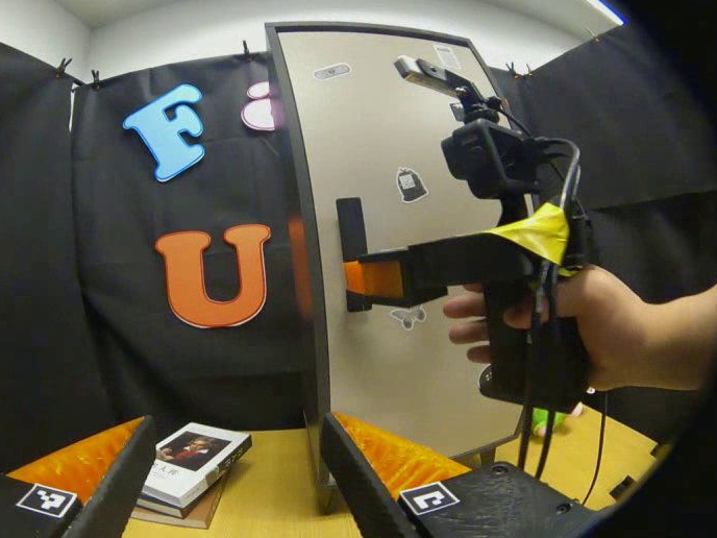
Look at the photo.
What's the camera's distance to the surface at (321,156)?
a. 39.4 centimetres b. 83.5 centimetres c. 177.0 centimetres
a
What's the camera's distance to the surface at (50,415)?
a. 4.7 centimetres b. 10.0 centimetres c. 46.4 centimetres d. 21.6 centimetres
c
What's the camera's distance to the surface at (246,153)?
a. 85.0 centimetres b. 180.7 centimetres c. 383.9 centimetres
a
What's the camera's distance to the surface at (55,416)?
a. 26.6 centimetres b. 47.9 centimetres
b
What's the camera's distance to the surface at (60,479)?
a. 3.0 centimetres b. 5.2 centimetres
b
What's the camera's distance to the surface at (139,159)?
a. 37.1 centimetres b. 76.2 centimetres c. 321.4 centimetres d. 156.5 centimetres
b
